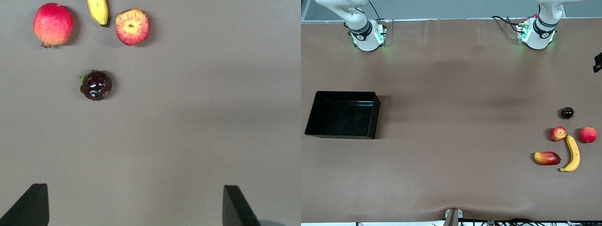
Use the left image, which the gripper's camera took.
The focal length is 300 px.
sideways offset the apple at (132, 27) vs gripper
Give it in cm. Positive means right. -3.1
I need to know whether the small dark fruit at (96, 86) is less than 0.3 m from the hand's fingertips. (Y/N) N.
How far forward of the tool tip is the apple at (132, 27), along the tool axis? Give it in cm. 39.6
